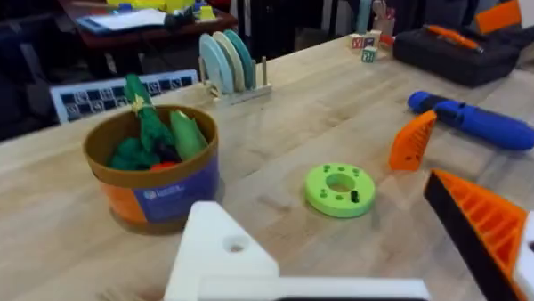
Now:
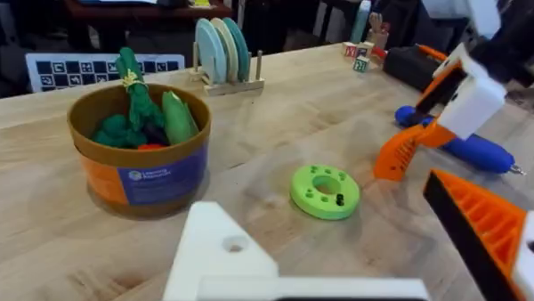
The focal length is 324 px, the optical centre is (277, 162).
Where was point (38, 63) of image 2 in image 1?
[62, 96]
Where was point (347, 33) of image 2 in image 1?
[353, 24]
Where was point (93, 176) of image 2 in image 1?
[113, 199]
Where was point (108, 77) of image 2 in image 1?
[127, 101]
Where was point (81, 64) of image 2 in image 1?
[101, 91]
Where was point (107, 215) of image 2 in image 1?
[129, 234]
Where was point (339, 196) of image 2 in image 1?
[354, 193]
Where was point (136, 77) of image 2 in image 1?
[144, 101]
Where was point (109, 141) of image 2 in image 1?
[124, 164]
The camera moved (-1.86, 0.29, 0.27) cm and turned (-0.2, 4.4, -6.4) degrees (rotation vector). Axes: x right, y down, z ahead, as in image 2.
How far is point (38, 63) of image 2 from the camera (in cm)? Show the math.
In image 1: (62, 96)
Lens distortion: small
Without the rotation = (62, 96) rotated by (0.2, -4.4, 6.4) degrees = (34, 65)
Disparity in x = 34 − 38 = -4 px, too small to triangulate
Estimated depth ≈ 130.2 cm
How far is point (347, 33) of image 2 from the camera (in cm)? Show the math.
In image 1: (353, 24)
Lens distortion: small
Without the rotation = (353, 24) rotated by (0.2, -4.4, 6.4) degrees = (342, 33)
Disparity in x = 342 − 347 = -5 px, too small to triangulate
Estimated depth ≈ 274.8 cm
